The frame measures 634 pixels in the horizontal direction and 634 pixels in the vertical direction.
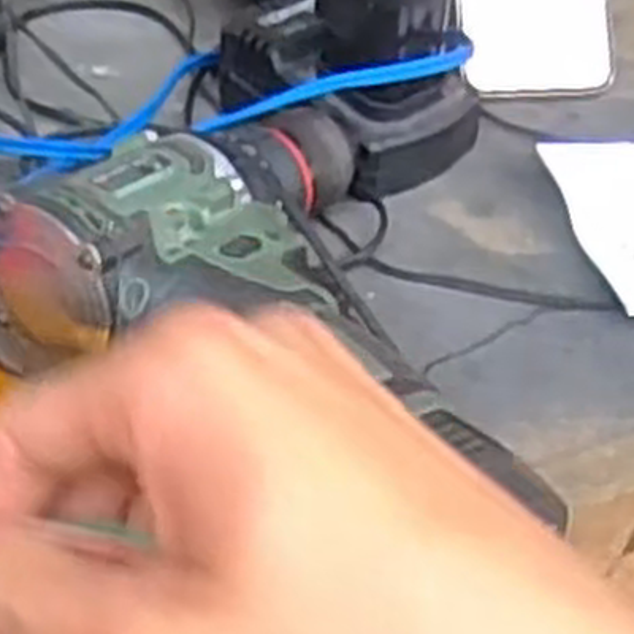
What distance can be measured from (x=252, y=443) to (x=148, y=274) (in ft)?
0.562

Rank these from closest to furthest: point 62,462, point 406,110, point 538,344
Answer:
1. point 62,462
2. point 538,344
3. point 406,110

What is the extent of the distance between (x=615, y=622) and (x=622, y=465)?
0.575 ft

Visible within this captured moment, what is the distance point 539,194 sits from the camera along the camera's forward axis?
50.7 cm

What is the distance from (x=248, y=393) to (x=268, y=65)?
0.314 metres

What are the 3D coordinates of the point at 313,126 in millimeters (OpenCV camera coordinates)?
(-2, -71, 466)

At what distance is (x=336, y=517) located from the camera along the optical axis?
0.691ft

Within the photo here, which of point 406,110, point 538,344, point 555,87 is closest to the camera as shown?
point 538,344

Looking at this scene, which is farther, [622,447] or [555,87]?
[555,87]

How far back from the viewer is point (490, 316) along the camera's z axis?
0.451m

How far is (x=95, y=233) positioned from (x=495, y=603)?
0.676 ft

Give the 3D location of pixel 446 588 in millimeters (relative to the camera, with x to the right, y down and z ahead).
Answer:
(21, 45, 206)

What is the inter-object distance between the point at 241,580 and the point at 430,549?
1.27 inches

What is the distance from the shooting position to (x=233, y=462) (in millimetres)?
217

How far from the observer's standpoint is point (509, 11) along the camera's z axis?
56.9 cm

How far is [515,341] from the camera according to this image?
44.0 cm

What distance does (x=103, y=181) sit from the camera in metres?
0.393

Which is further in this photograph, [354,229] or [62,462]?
[354,229]

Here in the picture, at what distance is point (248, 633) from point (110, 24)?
451mm

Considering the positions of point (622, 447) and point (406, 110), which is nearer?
point (622, 447)

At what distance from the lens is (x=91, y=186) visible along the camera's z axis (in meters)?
0.390

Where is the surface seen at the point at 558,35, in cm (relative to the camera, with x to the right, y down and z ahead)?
(10.9, -12.7, 56.8)

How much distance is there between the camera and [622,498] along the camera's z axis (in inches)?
15.14
